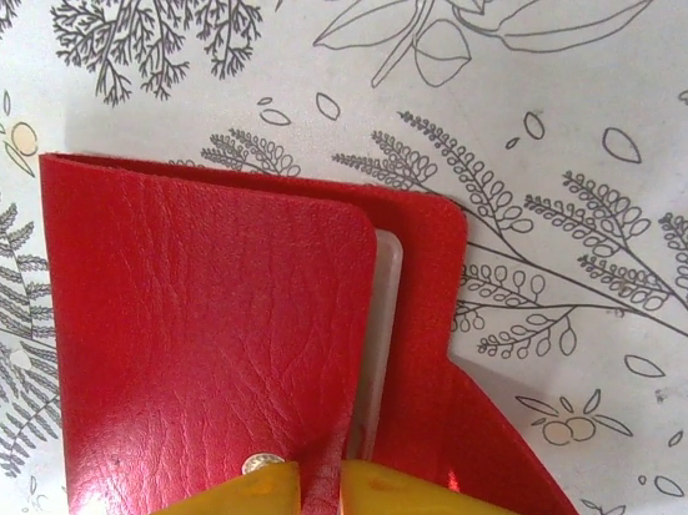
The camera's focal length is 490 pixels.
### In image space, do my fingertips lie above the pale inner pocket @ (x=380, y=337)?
No.

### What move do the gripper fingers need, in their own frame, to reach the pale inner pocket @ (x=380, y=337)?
Your fingertips get to the pale inner pocket @ (x=380, y=337) if you move the hand 0.010 m to the right, 0.030 m up and 0.004 m forward.

